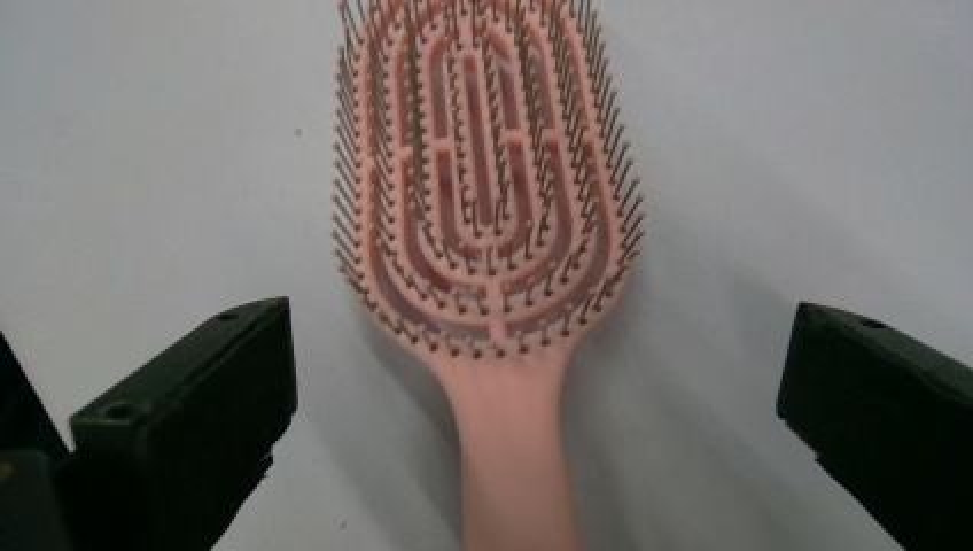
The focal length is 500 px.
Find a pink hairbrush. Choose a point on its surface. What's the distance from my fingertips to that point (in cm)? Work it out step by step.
Where the fingertips would meet: pixel (525, 304), depth ~ 11.2 cm
Pink hairbrush: pixel (487, 235), depth ~ 11.6 cm
Ahead = object depth - fingertip depth = 11.6 - 11.2 = 0.4 cm
Right of the fingertips ~ -0.8 cm
Down from the fingertips ~ -1.6 cm
Distance = sqrt(ahead**2 + right**2 + down**2) = sqrt(0.4**2 + (-0.8)**2 + (-1.6)**2) = 1.8 cm
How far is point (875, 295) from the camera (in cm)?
12.3
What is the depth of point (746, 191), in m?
0.133
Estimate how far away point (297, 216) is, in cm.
13.9
